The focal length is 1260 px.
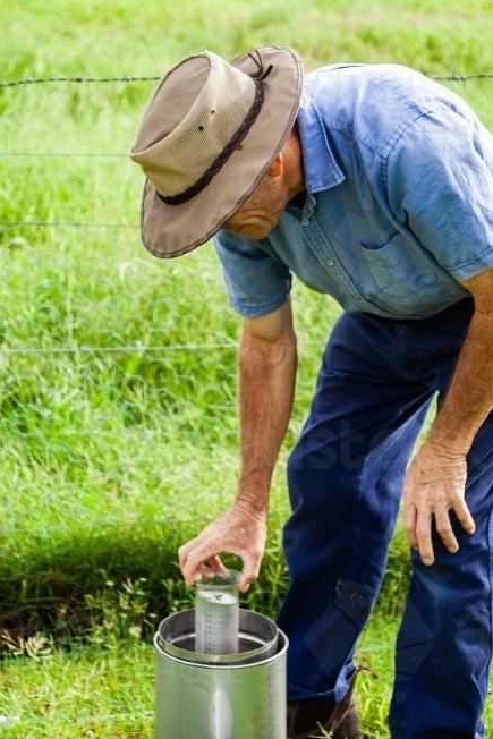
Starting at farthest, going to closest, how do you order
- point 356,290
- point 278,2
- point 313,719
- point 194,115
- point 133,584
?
point 278,2 → point 133,584 → point 313,719 → point 356,290 → point 194,115

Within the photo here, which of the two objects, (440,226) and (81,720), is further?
(81,720)

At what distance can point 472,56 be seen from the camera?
26.6 feet

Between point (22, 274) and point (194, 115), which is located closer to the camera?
point (194, 115)

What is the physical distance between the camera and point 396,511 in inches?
123

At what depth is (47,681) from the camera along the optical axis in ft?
10.8

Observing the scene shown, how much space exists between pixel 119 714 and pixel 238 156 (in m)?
1.58

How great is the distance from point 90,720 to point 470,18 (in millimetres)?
7281

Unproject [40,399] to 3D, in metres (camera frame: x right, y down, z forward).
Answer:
(-0.67, 0.10, 4.09)

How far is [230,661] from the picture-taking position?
8.72ft

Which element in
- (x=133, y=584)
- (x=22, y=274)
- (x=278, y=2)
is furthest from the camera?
(x=278, y=2)

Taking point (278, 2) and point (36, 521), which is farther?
point (278, 2)

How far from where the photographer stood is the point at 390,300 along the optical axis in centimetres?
263

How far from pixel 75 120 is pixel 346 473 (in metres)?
3.96

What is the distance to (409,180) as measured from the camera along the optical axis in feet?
7.49

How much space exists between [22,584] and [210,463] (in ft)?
2.35

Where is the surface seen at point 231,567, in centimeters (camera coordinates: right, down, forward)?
(-4, 60, 386)

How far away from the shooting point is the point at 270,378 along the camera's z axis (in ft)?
9.58

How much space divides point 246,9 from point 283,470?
5.91 m

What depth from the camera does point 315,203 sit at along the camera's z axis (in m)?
2.48

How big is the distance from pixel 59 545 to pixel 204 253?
1.59m

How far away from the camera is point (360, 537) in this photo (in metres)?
3.08

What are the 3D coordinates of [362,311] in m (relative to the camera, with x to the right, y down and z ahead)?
(0.26, -0.13, 2.82)
